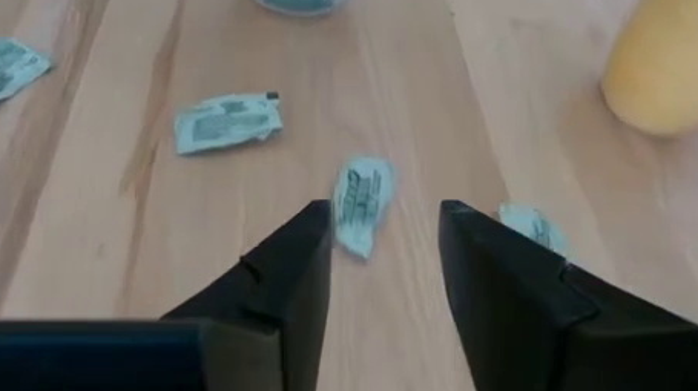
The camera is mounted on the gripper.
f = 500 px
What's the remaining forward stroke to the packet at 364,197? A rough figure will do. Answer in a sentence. The along-axis distance from the fingertips to the packet at 364,197 works out to 13 centimeters.
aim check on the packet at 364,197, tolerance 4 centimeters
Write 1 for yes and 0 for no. 0
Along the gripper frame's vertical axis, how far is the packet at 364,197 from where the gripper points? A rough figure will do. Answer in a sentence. The up/down move of the end effector in its own frame that lines it up with the packet at 364,197 is 6 centimeters down.
